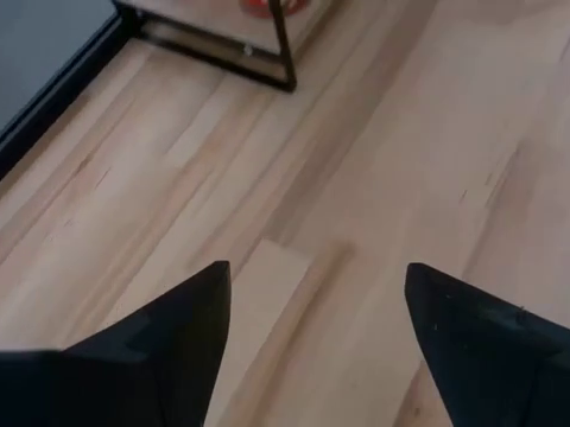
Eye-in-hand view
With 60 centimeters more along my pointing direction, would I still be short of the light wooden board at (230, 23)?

no

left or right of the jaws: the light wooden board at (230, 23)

left

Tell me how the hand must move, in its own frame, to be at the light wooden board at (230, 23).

left 6.2 centimeters, then up 10.0 centimeters, then forward 27.1 centimeters

